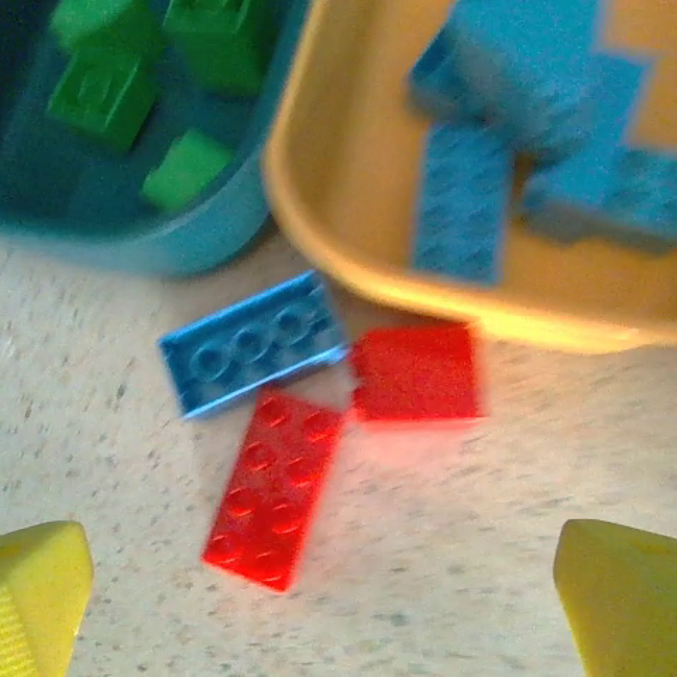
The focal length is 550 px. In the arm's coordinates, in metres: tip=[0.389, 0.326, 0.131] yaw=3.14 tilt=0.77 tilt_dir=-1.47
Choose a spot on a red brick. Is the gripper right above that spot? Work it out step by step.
Red brick: at (274, 490)
Where the gripper would land: (354, 531)
Error right in the picture ≈ -0.025 m
Error up in the picture ≈ 0.014 m
Picture right, in the arm's axes = (cos(yaw), sin(yaw)) = (cos(3.14), sin(3.14)) = (-1.000, 0.002)
Picture up, in the arm's axes = (-sin(yaw), cos(yaw)) = (-0.002, -1.000)
Move = error right * picture right + error up * picture up = -0.025 * (-1.000, 0.002) + 0.014 * (-0.002, -1.000) = (0.025, -0.014) m
Goal = tip + move = (0.389, 0.326) + (0.025, -0.014) = (0.414, 0.312) m
Distance to move = sqrt(0.025^2 + (-0.014)^2) = 0.029 m
Lined up (within 0.02 m)? 0.029 >= 0.02, so no
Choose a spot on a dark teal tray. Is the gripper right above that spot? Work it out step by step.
Dark teal tray: at (116, 240)
Where the gripper would land: (354, 531)
Error right in the picture ≈ -0.065 m
Error up in the picture ≈ 0.085 m
Picture right, in the arm's axes = (cos(yaw), sin(yaw)) = (cos(3.14), sin(3.14)) = (-1.000, 0.002)
Picture up, in the arm's axes = (-sin(yaw), cos(yaw)) = (-0.002, -1.000)
Move = error right * picture right + error up * picture up = -0.065 * (-1.000, 0.002) + 0.085 * (-0.002, -1.000) = (0.065, -0.085) m
Goal = tip + move = (0.389, 0.326) + (0.065, -0.085) = (0.454, 0.241) m
Distance to move = sqrt(0.065^2 + (-0.085)^2) = 0.107 m
Lined up (within 0.02 m)? 0.107 >= 0.02, so no
